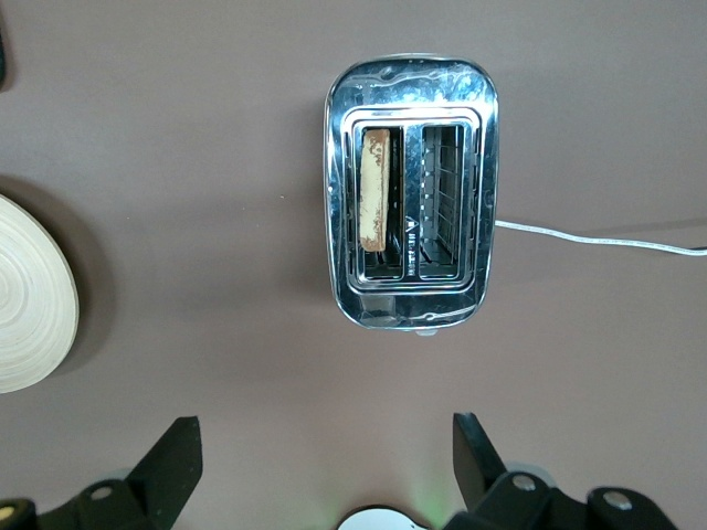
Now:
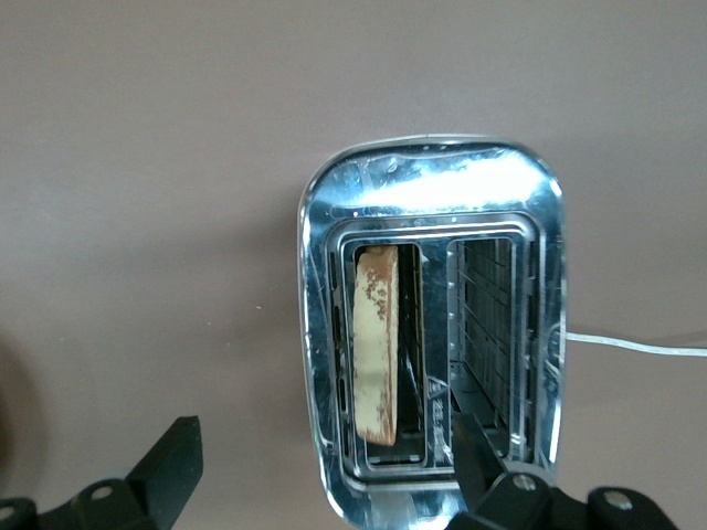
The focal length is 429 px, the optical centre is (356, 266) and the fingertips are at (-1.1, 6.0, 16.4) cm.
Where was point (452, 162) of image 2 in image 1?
[427, 72]
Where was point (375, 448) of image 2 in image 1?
[369, 269]
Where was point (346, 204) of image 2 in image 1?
[357, 98]
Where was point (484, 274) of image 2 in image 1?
[451, 164]
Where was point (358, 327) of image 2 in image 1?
[363, 170]
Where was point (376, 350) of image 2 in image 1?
[374, 183]
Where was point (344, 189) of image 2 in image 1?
[356, 87]
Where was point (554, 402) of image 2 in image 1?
[487, 238]
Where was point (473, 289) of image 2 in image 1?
[444, 177]
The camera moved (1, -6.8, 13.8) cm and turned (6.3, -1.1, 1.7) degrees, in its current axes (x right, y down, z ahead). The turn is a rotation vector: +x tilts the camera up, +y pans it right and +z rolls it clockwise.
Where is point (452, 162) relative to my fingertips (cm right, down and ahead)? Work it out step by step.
In image 1: (427, 72)
Lens distortion: small, but the shift is too small to rely on once the turn is undone
Depth by eye ≈ 22.8 cm
Right of the camera = (x − centre x) × depth ÷ focal length = (452 − 356) × 22.8 ÷ 429 = 5.1 cm
Down from the camera = (y − centre y) × depth ÷ focal length = (162 − 266) × 22.8 ÷ 429 = -5.5 cm
From the fingertips = (right, down, depth) − fingertips = (5.1, -5.5, 22.8) − (-1.1, 6.0, 16.4) = (6.2, -11.5, 6.4) cm
Between the fingers? no
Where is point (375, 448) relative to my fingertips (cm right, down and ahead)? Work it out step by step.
In image 1: (369, 269)
Lens distortion: small
With the camera's turn undone = (369, 269) rotated by (-6.3, 1.1, -1.7) degrees = (378, 316)
Shift in y = 316 − 448 = -132 px
Pixels from centre = 316 − 266 = 50 px
Depth = (focal length × move down − pixels from centre × move ahead) ÷ shift = (429 × (-6.8) − 50 × 13.8) ÷ (-132) = (-2917.2 − 690) ÷ (-132) = -3607.2 ÷ (-132) = 27.3 cm
Right of the camera = (x − centre x) × depth ÷ focal length = (375 − 356) × 27.3 ÷ 429 = 1.2 cm
Down from the camera = (y − centre y) × depth ÷ focal length = (448 − 266) × 27.3 ÷ 429 = 11.6 cm
From the fingertips = (right, down, depth) − fingertips = (1.2, 11.6, 27.3) − (-1.1, 6.0, 16.4) = (2.3, 5.6, 10.9) cm
Between the fingers? no
